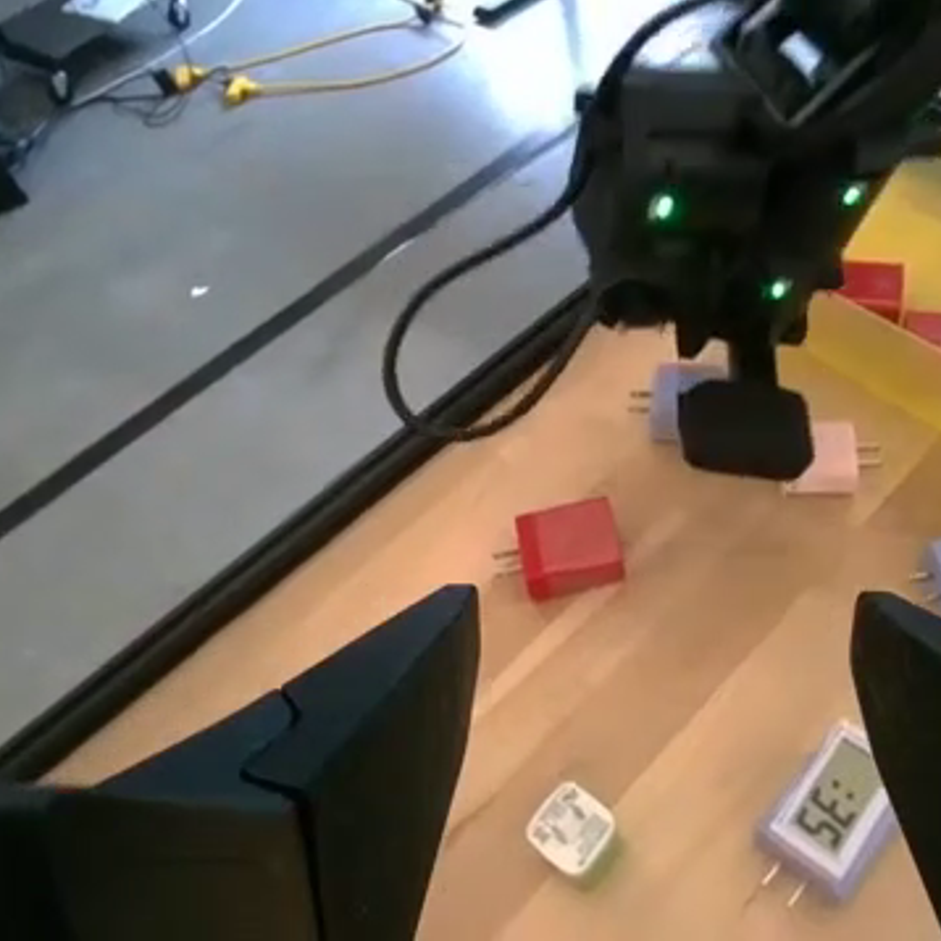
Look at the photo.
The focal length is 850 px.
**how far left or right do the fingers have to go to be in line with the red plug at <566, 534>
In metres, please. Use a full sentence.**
To line the gripper up with the red plug at <566, 534>, it needs to move 0.021m left.

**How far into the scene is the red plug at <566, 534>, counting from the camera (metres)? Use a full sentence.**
The picture puts the red plug at <566, 534> at a depth of 0.478m.

